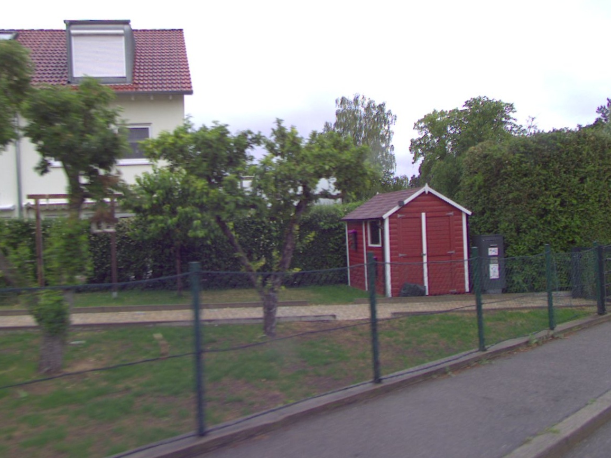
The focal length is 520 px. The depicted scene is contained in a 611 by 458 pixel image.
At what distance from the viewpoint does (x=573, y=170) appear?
466 inches

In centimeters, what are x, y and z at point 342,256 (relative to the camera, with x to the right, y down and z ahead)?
(95, 70, 1414)

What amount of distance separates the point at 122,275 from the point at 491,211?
8.95 m

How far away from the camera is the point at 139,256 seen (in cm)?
1272

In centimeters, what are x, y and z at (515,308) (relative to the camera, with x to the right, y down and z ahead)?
(357, 132, 963)

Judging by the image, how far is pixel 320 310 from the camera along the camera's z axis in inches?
375

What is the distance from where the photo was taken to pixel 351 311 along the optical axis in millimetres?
9466

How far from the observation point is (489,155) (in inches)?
483

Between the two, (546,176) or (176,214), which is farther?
(546,176)

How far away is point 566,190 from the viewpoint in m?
11.7

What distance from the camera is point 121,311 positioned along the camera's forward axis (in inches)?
369

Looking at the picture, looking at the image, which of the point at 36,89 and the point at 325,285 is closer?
the point at 36,89

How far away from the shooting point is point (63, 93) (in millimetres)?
5243

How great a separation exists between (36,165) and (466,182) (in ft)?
35.7

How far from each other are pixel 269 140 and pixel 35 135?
356 centimetres

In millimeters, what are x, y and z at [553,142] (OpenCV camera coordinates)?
(5111, -1735, 11717)

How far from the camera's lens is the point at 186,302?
9.91m

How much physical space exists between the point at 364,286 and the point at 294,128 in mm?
5533

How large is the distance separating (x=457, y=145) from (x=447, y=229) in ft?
191

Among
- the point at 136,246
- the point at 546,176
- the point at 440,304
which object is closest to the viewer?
the point at 440,304

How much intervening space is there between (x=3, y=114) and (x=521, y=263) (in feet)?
34.3

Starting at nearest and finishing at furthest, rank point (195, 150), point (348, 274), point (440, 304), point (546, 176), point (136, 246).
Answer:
point (195, 150), point (440, 304), point (546, 176), point (136, 246), point (348, 274)

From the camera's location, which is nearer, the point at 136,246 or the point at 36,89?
the point at 36,89
